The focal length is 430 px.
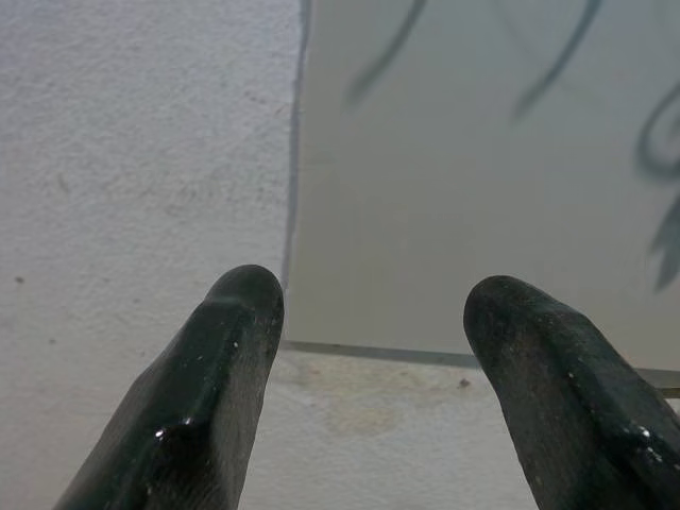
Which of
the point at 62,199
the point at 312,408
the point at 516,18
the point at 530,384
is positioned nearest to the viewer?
the point at 530,384

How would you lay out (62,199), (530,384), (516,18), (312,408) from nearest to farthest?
(530,384) < (516,18) < (62,199) < (312,408)

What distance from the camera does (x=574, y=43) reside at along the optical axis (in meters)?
0.167

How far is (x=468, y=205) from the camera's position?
0.626 ft

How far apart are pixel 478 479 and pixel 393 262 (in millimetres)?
151

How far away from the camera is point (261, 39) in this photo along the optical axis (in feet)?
0.567

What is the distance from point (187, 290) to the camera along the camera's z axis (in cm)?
21.3

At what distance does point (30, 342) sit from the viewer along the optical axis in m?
0.226

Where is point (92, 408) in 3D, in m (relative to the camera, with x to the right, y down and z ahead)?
(-0.141, 0.086, 0.241)

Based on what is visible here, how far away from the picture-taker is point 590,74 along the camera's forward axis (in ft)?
0.561

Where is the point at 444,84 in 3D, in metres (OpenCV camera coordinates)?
(0.040, -0.068, 0.173)

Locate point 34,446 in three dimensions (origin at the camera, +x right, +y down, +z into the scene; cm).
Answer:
(-18.1, 11.2, 25.2)

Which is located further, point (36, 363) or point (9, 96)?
point (36, 363)

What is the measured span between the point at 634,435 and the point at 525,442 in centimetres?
2.6

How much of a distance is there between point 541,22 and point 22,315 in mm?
272

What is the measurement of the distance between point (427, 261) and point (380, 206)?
1.36 inches

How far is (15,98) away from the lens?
0.595ft

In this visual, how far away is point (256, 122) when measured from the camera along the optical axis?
0.605ft

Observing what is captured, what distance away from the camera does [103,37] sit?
0.173m

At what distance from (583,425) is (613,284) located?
173 mm

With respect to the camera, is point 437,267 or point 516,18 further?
point 437,267

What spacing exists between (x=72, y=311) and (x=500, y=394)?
214mm

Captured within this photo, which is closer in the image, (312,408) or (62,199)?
(62,199)
